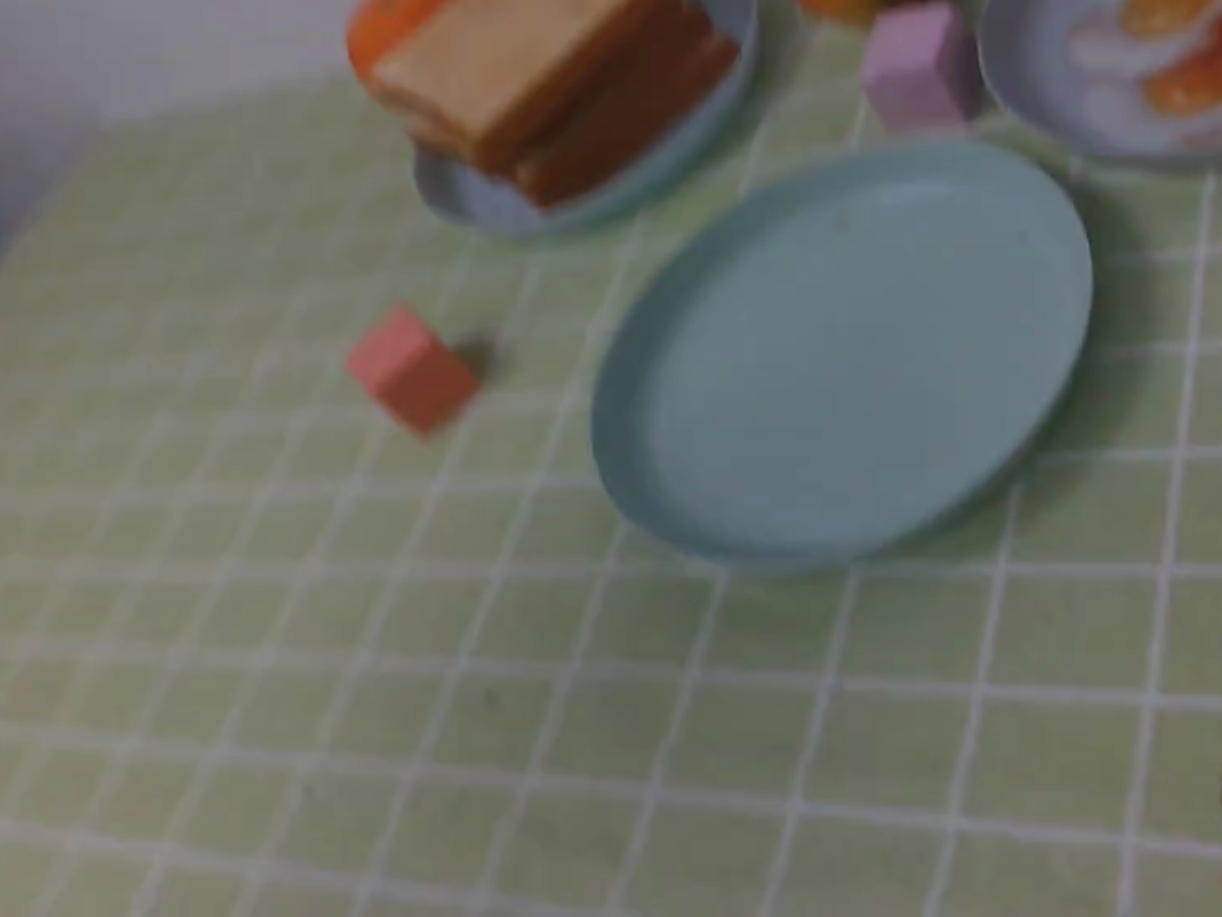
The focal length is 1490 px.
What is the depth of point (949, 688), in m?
0.430
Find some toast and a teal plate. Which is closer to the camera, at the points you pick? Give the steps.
Toast: at (508, 53), depth: about 65.5 cm
Teal plate: at (838, 362), depth: about 52.7 cm
Depths: 52.7 < 65.5
Closer to the camera: teal plate
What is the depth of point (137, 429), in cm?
74.2
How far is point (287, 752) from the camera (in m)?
0.545
